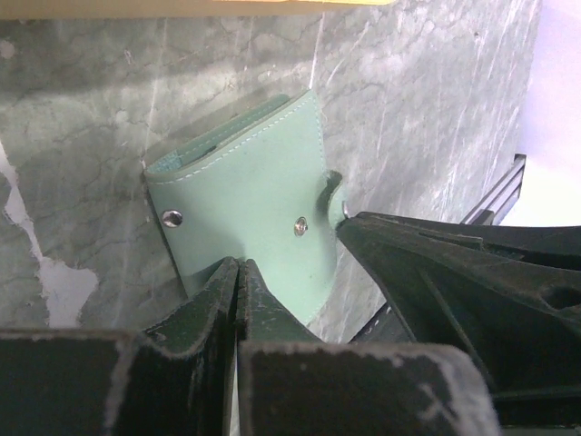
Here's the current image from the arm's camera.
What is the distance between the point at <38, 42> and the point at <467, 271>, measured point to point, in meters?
roughly 0.139 m
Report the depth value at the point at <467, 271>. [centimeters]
roughly 13.2 cm
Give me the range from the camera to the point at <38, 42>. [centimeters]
roughly 8.9 cm
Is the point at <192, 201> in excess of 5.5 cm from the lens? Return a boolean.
true
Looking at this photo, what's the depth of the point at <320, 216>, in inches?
roughly 7.1 in
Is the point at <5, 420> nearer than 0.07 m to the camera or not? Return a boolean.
true
